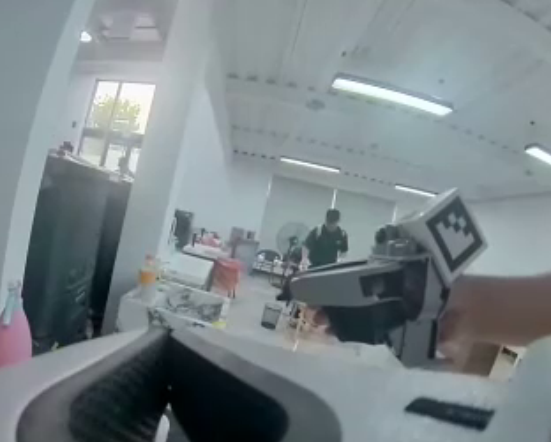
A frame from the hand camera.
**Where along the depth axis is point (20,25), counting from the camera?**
approximately 0.47 m

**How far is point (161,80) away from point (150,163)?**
approximately 0.55 m

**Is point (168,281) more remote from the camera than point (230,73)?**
no

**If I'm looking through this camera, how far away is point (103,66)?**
approximately 2.34 m

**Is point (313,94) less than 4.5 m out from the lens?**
yes

